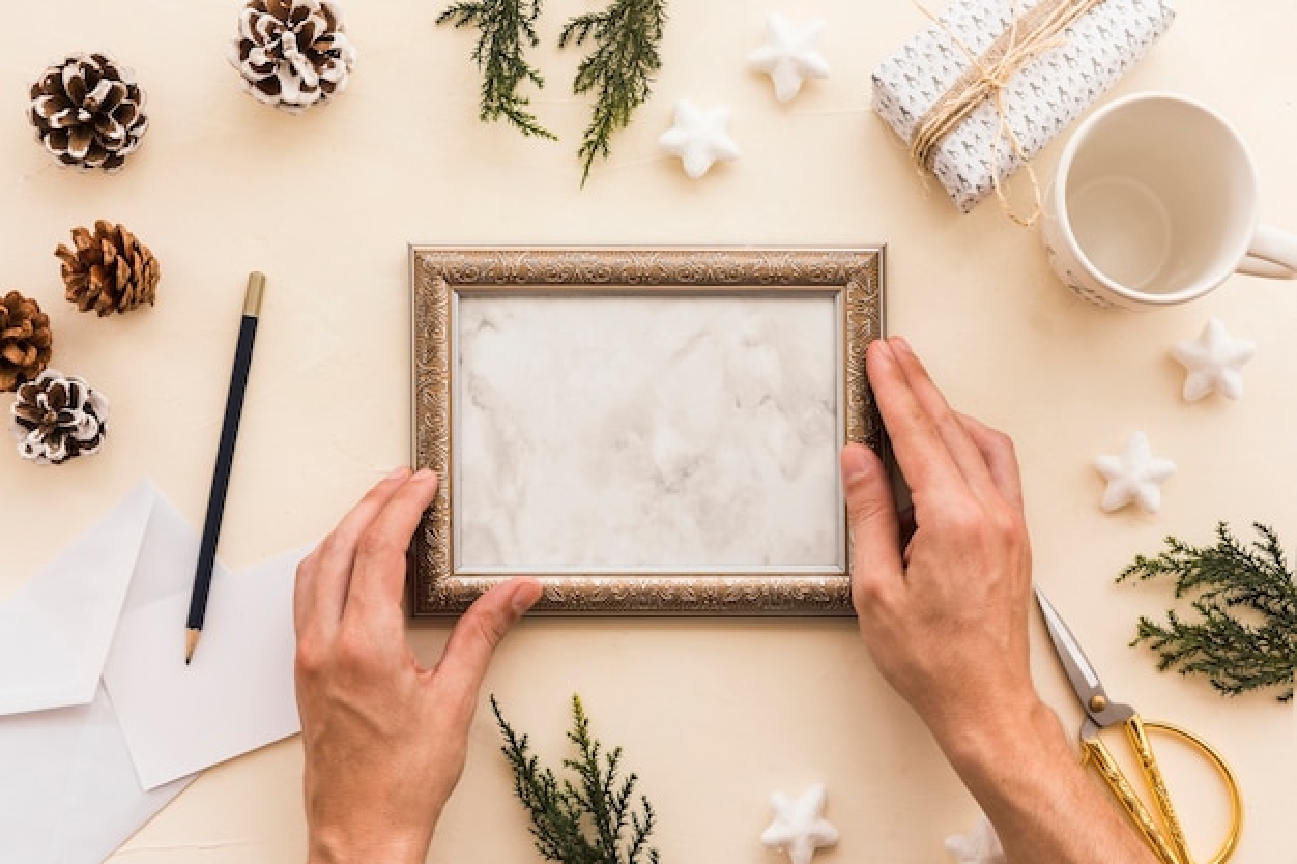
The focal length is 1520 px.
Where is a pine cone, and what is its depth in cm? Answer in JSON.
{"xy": [88, 112], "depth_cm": 66.4}
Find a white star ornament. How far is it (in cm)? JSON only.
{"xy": [1213, 363], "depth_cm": 68.3}
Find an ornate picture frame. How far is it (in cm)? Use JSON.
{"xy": [657, 295], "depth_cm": 68.3}
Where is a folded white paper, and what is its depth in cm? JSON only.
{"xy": [214, 678], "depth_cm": 68.2}
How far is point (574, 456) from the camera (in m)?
0.68
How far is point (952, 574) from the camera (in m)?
0.64
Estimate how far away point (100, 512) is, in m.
0.69
